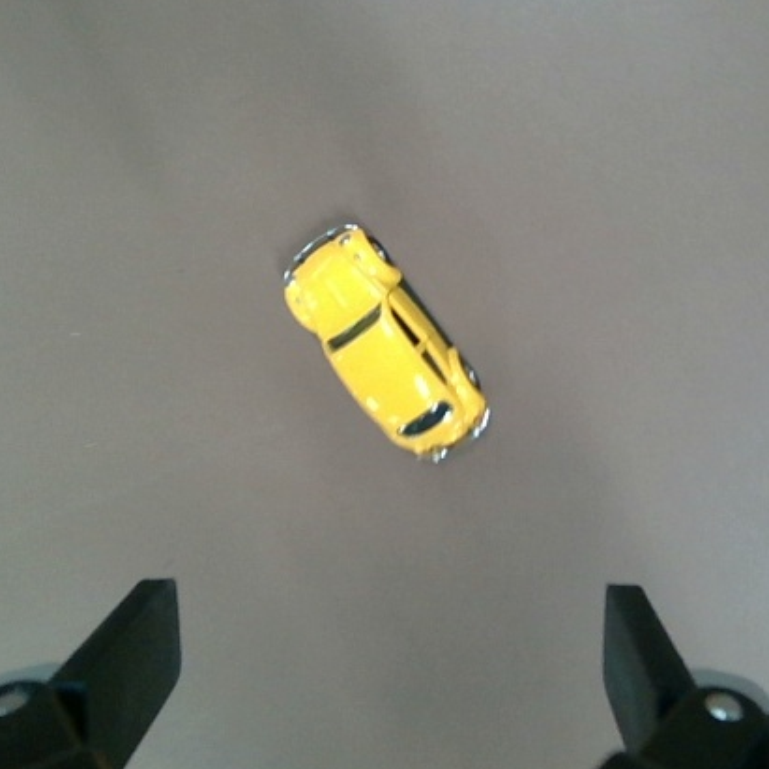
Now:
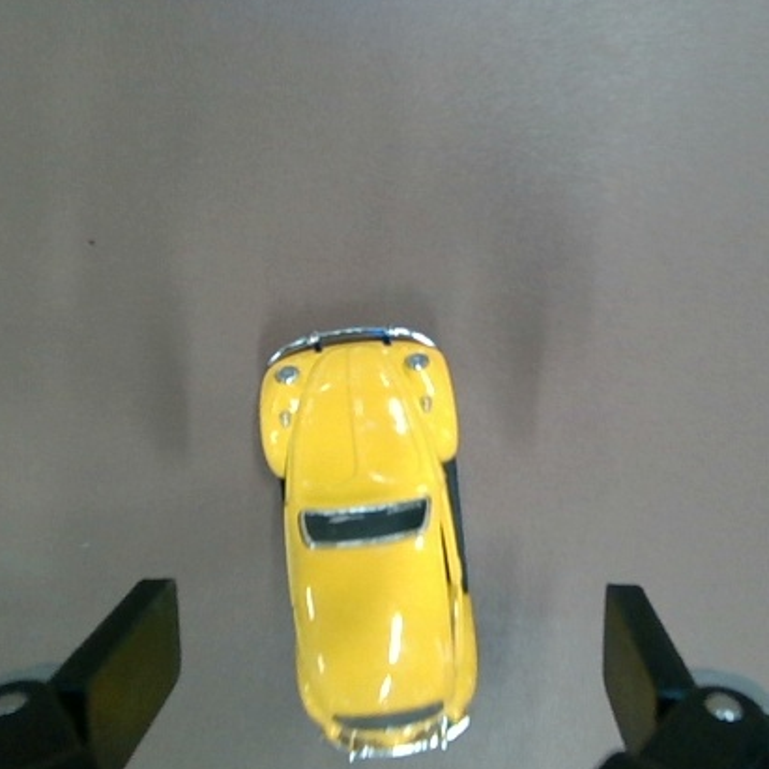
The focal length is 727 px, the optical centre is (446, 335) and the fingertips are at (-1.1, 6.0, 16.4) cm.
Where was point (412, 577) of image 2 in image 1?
[387, 341]
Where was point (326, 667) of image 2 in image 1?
[378, 404]
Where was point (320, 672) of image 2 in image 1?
[375, 410]
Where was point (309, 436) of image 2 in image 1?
[314, 304]
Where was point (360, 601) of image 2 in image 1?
[371, 366]
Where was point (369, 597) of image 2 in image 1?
[374, 361]
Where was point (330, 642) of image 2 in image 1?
[370, 393]
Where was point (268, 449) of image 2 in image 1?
[301, 320]
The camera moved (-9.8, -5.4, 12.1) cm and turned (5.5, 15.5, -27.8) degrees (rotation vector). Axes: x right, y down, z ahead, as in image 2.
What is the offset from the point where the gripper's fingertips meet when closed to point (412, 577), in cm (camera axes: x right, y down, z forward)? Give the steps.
Same point in image 1: (387, 341)
Lens distortion: small
Without the rotation = (387, 341) rotated by (-5.5, -15.5, 27.8) degrees = (174, 332)
Shift in y = 332 − 577 = -245 px
Pixels from centre = 332 − 335 = -3 px
Depth = (focal length × move down − pixels from centre × move ahead) / shift = (727 × (-5.4) − (-3) × 12.1) / (-245) = (-3925.8 − (-36.3)) / (-245) = -3889.5 / (-245) = 15.9 cm
Right of the camera = (x − centre x) × depth / focal length = (412 − 446) × 15.9 / 727 = -0.7 cm
Down from the camera = (y − centre y) × depth / focal length = (577 − 335) × 15.9 / 727 = 5.3 cm
From the fingertips = (right, down, depth) − fingertips = (-0.7, 5.3, 15.9) − (-1.1, 6.0, 16.4) = (0.4, -0.7, -0.5) cm
If I closed now, would that point be between the fingertips? yes
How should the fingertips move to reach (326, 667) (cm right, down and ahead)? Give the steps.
Same point in image 1: (378, 404)
Lens distortion: small
Without the rotation = (378, 404) rotated by (-5.5, -15.5, 27.8) degrees = (130, 387)
Shift in y = 387 − 667 = -280 px
Pixels from centre = 387 − 335 = 52 px
Depth = (focal length × move down − pixels from centre × move ahead) / shift = (727 × (-5.4) − 52 × 12.1) / (-280) = (-3925.8 − 629.2) / (-280) = -4555 / (-280) = 16.3 cm
Right of the camera = (x − centre x) × depth / focal length = (326 − 446) × 16.3 / 727 = -2.7 cm
Down from the camera = (y − centre y) × depth / focal length = (667 − 335) × 16.3 / 727 = 7.4 cm
From the fingertips = (right, down, depth) − fingertips = (-2.7, 7.4, 16.3) − (-1.1, 6.0, 16.4) = (-1.6, 1.4, -0.1) cm
If I closed now, would that point be between the fingertips? maybe
